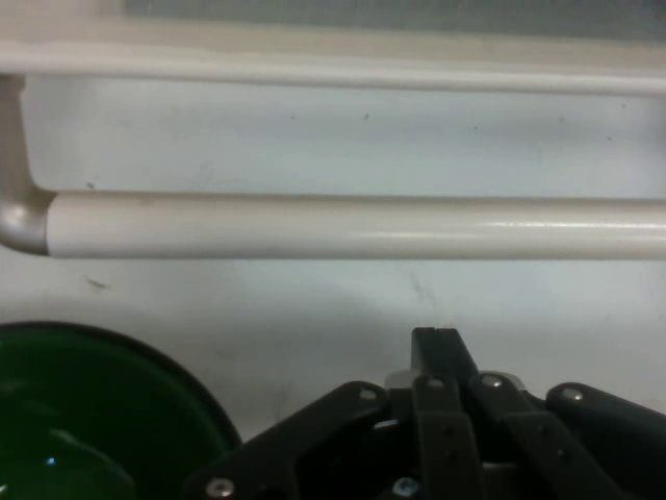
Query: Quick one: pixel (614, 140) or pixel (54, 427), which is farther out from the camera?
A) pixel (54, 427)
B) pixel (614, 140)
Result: B
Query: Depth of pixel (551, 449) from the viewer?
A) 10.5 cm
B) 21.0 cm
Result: A
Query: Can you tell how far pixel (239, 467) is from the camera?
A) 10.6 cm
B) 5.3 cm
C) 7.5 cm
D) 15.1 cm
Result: A
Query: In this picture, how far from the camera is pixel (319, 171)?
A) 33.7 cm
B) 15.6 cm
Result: A
